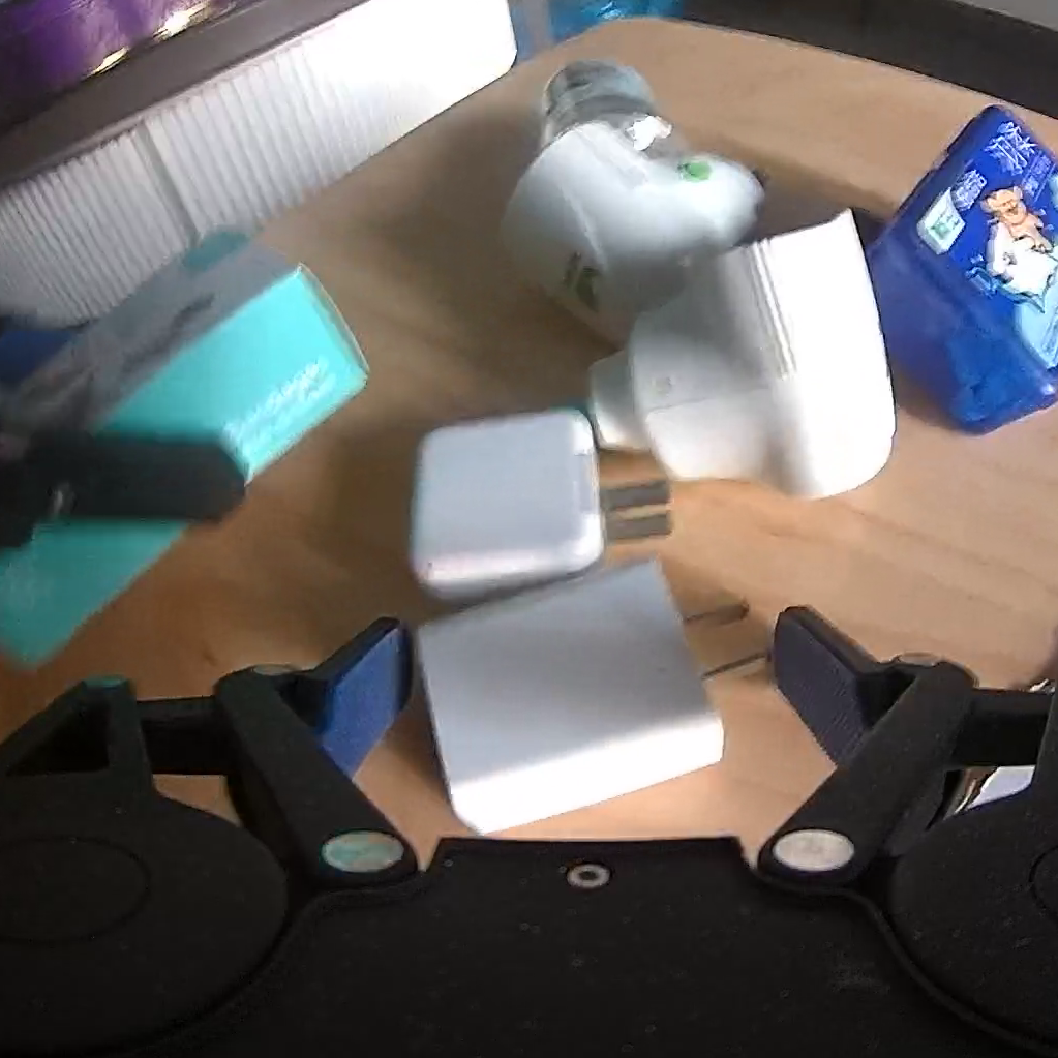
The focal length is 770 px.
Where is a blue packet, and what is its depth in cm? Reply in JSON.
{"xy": [988, 271], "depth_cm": 15.7}
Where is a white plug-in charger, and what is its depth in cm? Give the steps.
Location: (569, 696)
Edges: (435, 735), (691, 658)
Apparent size = √((691 − 435)² + (735 − 658)²) = 267 px
Real size ≈ 4.8 cm
Distance = focal length × real size ÷ apparent size = 770 × 4.8 ÷ 267 = 13.8 cm
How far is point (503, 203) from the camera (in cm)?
27.2
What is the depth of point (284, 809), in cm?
6.1
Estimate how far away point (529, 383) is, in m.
0.212
